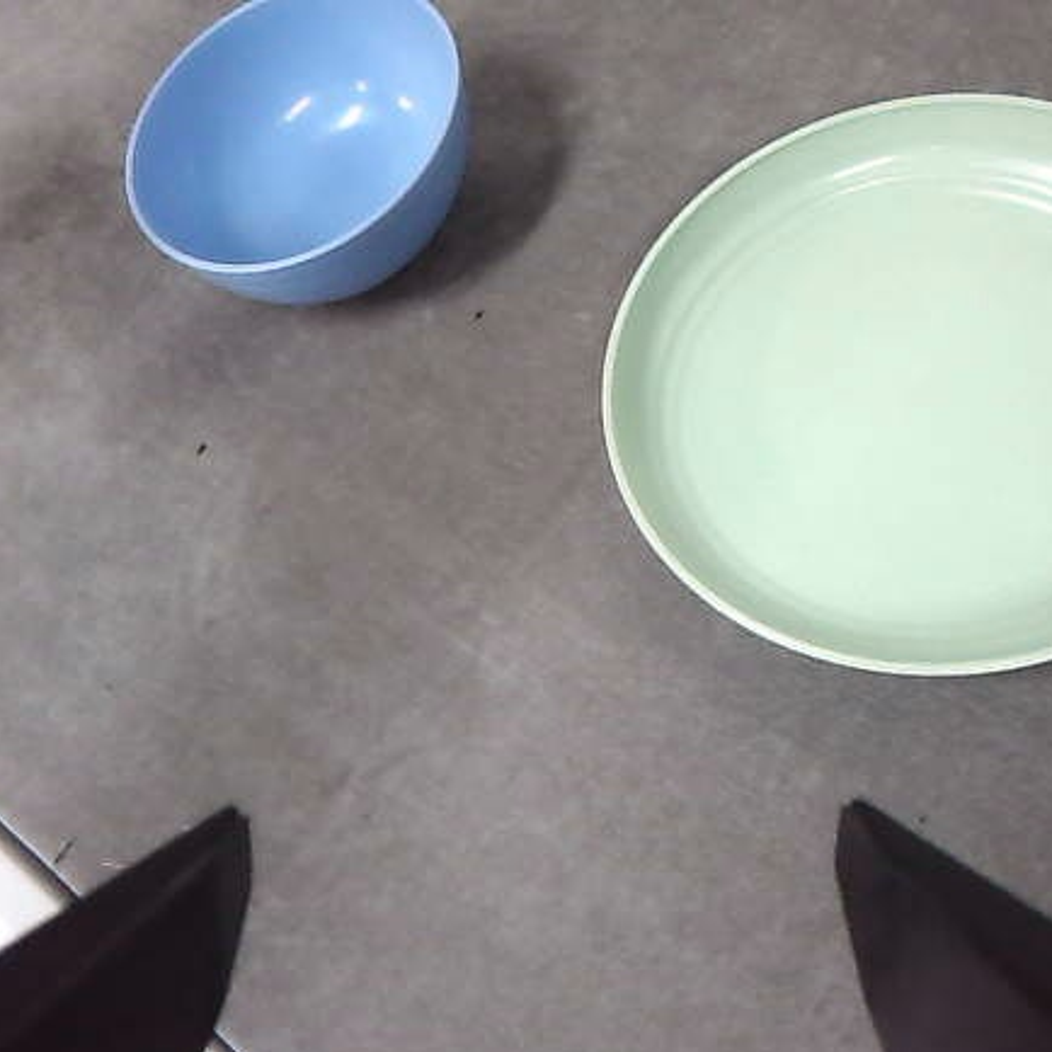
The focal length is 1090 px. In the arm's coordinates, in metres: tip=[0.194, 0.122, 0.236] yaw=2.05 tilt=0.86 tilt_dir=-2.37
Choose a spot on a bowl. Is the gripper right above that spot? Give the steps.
Bowl: pixel (294, 158)
Going straight down, the gripper lands at: (775, 993)
Gap right in the picture ≈ -0.170 m
Gap up in the picture ≈ 0.330 m
Picture right, in the arm's axes = (cos(yaw), sin(yaw)) = (cos(2.05), sin(2.05)) = (-0.461, 0.887)
Picture up, in the arm's axes = (-sin(yaw), cos(yaw)) = (-0.887, -0.461)
Move = gap right × picture right + gap up × picture up = -0.170 × (-0.461, 0.887) + 0.330 × (-0.887, -0.461) = (-0.214, -0.303) m
Target = tip + move = (0.194, 0.122) + (-0.214, -0.303) = (-0.020, -0.181) m
Length of the move = √((-0.214)² + (-0.303)²) = 0.371 m
Lined up (within 0.02 m)? 0.371 ≥ 0.02, so no
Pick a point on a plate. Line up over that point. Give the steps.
Plate: pixel (951, 369)
Going straight down, the gripper lands at: (775, 993)
Gap right in the picture ≈ 0.072 m
Gap up in the picture ≈ 0.187 m
Picture right, in the arm's axes = (cos(yaw), sin(yaw)) = (cos(2.05), sin(2.05)) = (-0.461, 0.887)
Picture up, in the arm's axes = (-sin(yaw), cos(yaw)) = (-0.887, -0.461)
Move = gap right × picture right + gap up × picture up = 0.072 × (-0.461, 0.887) + 0.187 × (-0.887, -0.461) = (-0.199, -0.022) m
Target = tip + move = (0.194, 0.122) + (-0.199, -0.022) = (-0.005, 0.100) m
Length of the move = √((-0.199)² + (-0.022)²) = 0.200 m
Lined up to begin with (within 0.02 m)? 0.200 ≥ 0.02, so no
